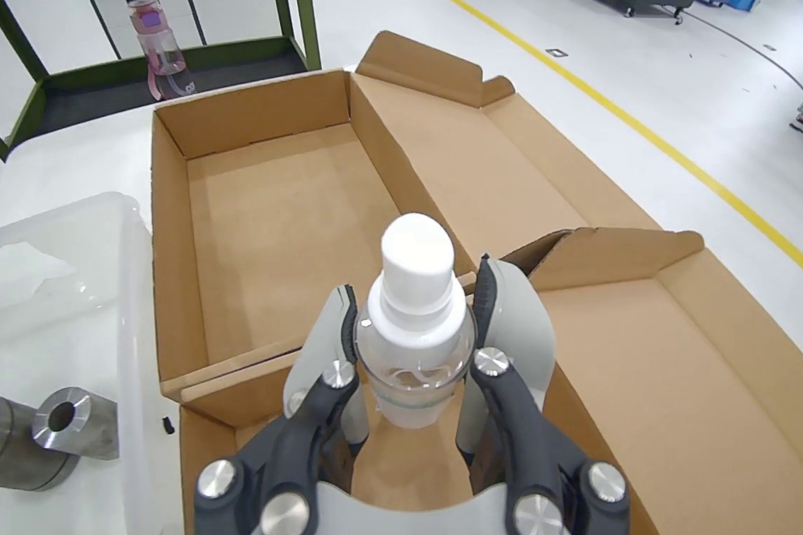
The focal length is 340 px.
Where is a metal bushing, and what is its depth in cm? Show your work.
Position in the image: (75, 421)
Edge pixels: (72, 454), (85, 390)
Size in pixels = sqrt((85 - 72)^2 + (454 - 390)^2) = 65 px
Real size: about 4.0 cm
Depth = focal length * real size / size in pixels = 340 * 4.0 / 65 = 20.9 cm
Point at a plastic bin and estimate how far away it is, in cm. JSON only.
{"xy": [68, 309], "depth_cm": 27.6}
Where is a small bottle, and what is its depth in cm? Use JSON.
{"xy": [414, 331], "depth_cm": 9.2}
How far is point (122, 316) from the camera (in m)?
0.182
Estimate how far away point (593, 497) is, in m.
0.066
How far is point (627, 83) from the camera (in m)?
1.918
